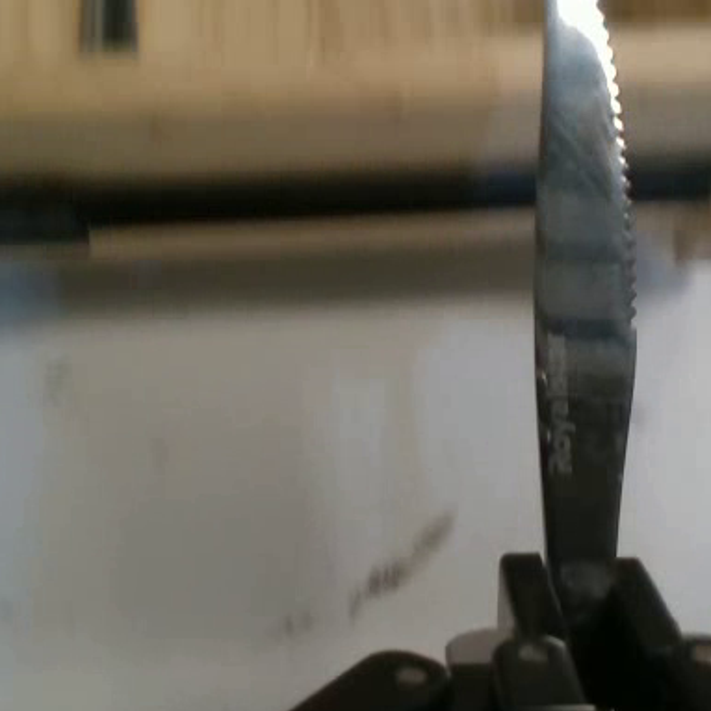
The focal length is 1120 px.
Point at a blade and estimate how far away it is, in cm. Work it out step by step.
Position in the image: (589, 271)
Endpoints: (533, 285), (633, 285)
Apparent span = 633 - 533 = 100 px
Actual span ≈ 1.4 cm
Distance from the camera = focal length * actual span / apparent span = 1120 * 1.4 / 100 = 15.7 cm
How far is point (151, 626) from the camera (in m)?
0.350
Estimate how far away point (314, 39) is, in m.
0.378
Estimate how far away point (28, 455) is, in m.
0.359
